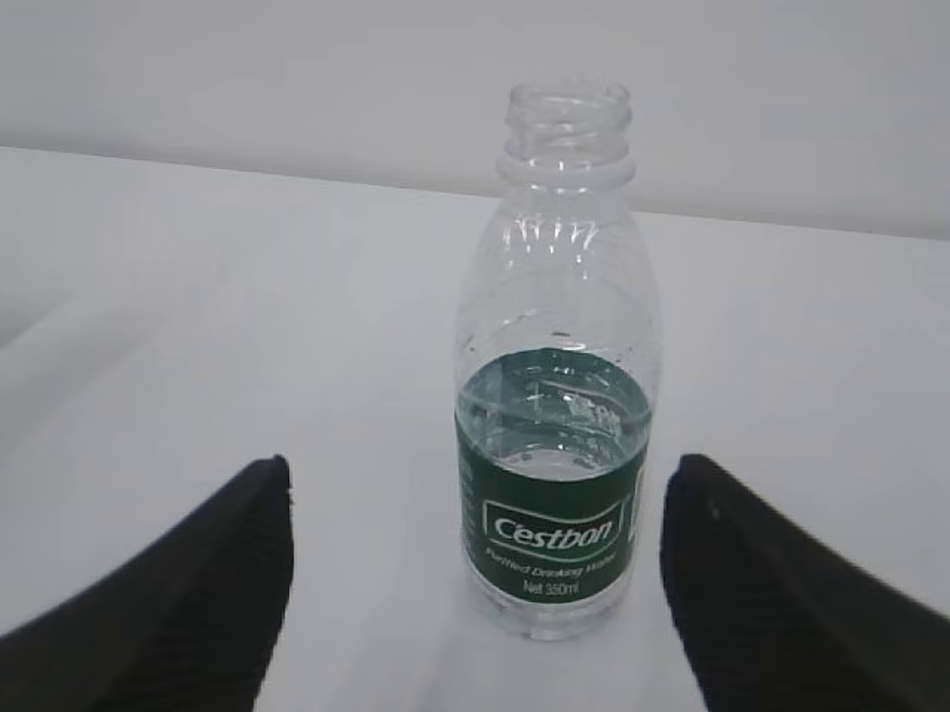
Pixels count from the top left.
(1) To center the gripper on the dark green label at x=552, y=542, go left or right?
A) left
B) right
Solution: B
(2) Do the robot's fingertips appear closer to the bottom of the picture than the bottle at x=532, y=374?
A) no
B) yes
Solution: B
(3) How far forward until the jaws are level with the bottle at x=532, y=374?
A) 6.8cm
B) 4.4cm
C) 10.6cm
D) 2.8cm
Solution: A
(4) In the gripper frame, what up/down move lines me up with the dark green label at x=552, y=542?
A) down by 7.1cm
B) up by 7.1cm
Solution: A
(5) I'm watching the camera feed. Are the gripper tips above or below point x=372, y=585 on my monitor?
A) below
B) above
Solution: B
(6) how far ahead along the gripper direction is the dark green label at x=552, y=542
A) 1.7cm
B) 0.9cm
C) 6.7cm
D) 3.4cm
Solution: C
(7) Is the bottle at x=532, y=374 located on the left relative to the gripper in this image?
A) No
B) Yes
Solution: A
